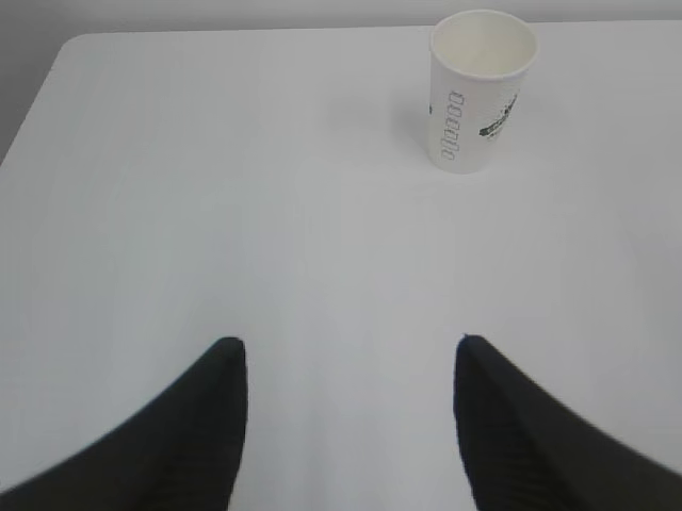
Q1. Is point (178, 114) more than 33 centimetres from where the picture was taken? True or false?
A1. True.

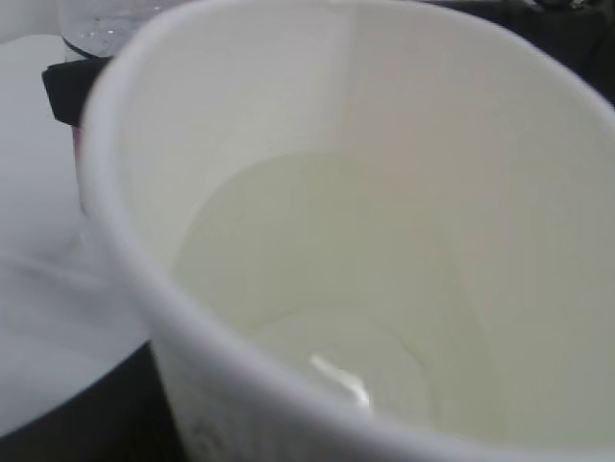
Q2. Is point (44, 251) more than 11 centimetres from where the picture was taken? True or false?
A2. True.

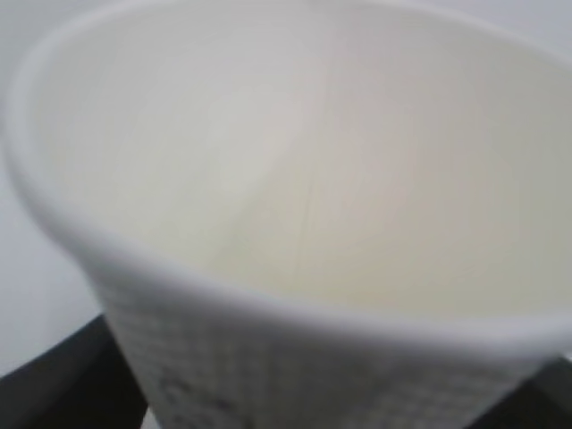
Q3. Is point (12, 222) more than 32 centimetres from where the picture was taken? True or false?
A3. False.

